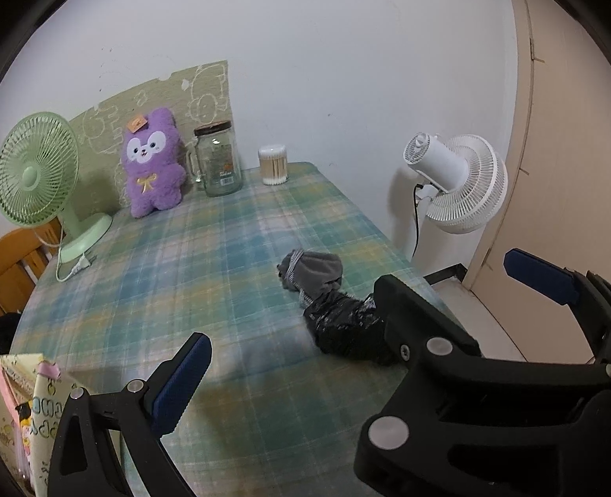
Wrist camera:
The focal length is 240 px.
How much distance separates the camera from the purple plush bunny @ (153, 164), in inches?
roughly 15 in
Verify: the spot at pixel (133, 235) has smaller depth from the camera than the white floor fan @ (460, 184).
yes
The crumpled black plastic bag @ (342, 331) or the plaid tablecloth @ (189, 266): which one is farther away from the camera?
the plaid tablecloth
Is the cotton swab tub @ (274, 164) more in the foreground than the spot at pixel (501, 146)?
yes
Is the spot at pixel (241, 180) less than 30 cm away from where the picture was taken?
no
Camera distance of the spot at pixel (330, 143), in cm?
roughly 58 cm
